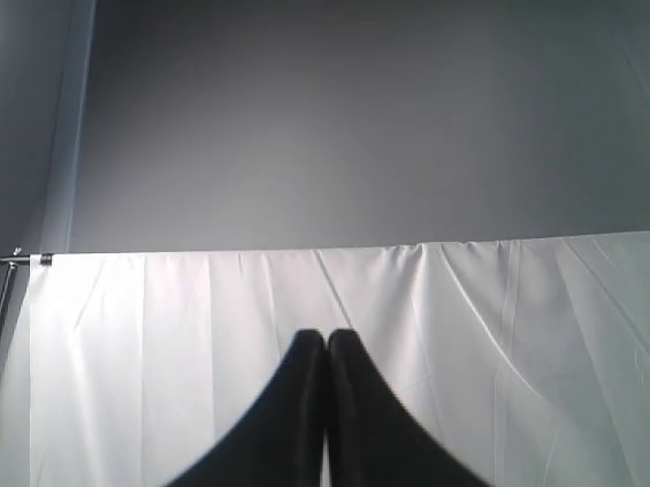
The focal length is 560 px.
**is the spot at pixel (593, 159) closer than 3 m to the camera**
yep

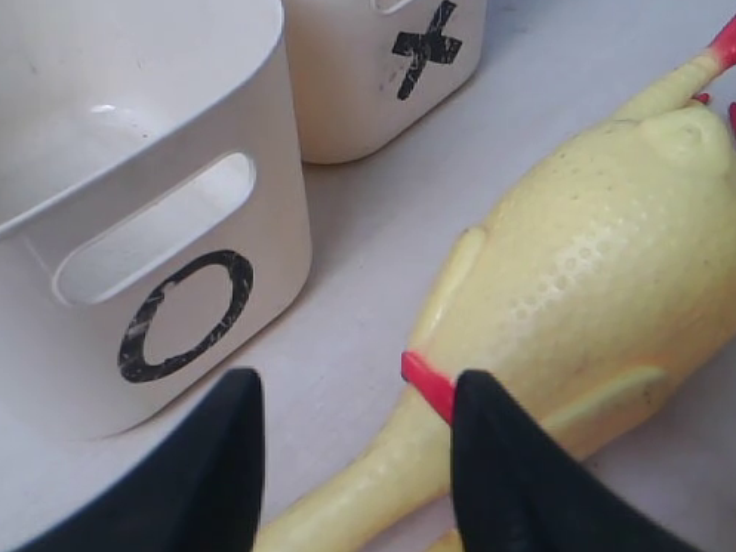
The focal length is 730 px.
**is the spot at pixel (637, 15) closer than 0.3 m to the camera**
nope

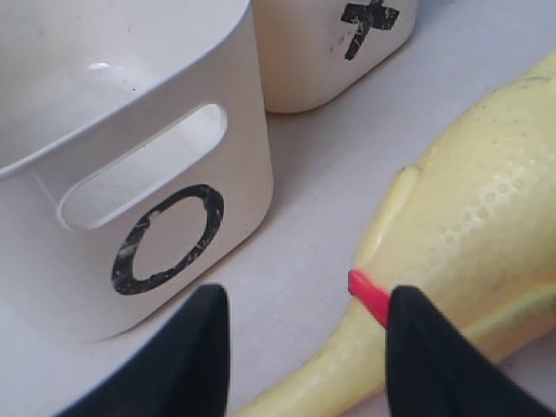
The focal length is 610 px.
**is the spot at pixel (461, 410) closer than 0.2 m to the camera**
yep

